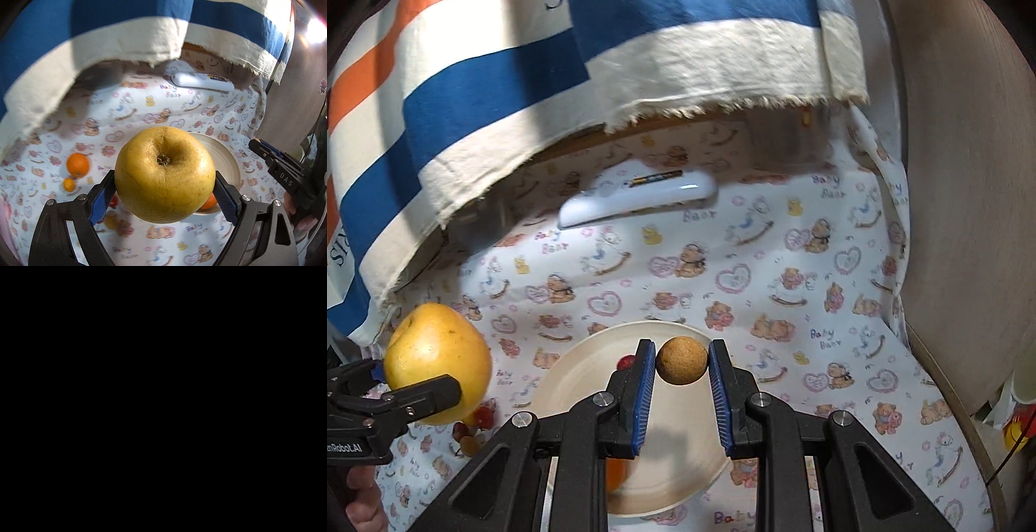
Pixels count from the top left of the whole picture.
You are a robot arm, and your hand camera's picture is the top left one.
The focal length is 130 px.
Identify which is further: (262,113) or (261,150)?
(262,113)

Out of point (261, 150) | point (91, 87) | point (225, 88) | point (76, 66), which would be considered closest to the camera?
point (76, 66)

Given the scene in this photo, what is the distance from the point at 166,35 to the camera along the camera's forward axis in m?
0.088

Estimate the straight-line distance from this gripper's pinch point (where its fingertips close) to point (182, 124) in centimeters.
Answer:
16.9

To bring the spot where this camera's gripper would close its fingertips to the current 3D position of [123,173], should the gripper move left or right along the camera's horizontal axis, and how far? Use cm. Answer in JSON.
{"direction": "left", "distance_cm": 2.6}

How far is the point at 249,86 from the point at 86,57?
444 millimetres

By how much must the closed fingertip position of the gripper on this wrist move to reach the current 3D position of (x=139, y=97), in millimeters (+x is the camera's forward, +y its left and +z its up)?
(62, 36, 97)

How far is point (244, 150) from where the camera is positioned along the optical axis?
353 mm

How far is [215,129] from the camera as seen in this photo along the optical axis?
34.1 cm

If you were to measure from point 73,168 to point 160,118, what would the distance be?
7.64 inches

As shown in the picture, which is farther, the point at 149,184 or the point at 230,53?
the point at 230,53

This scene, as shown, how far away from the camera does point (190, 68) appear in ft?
0.918

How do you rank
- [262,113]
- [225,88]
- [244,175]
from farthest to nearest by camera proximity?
[262,113], [244,175], [225,88]

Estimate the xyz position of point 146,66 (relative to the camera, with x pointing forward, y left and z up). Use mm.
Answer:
(249, 38, 158)

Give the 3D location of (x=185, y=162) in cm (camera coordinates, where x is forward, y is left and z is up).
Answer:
(8.1, -1.5, -1.7)

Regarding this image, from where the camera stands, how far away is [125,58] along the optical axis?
109 mm

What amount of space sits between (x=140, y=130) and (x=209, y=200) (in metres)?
0.178

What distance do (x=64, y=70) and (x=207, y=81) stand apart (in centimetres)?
22.7

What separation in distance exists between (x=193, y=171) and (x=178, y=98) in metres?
0.166

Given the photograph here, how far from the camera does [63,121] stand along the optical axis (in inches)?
6.21

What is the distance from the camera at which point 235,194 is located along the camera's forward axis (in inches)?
2.77

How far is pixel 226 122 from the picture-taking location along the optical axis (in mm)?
339

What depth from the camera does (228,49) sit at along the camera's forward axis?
0.501ft

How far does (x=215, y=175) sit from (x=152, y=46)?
0.124 meters

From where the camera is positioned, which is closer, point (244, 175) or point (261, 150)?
point (261, 150)

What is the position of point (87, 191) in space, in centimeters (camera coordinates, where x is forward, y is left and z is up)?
(19.7, 14.6, -10.8)

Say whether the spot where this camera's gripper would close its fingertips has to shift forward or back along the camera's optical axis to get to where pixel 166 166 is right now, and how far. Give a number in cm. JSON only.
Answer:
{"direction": "back", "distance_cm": 4.8}
